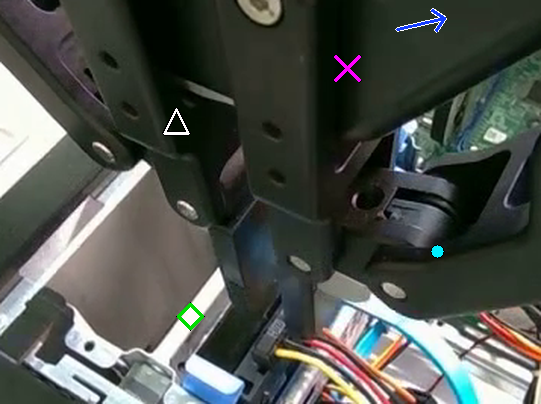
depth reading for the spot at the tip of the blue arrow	2.6 inches
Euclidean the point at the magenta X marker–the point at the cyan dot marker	1.5 inches
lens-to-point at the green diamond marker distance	7.2 inches
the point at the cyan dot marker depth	3.9 inches
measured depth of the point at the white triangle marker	4.0 inches
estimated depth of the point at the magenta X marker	3.1 inches
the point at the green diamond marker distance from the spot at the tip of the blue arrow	5.4 inches
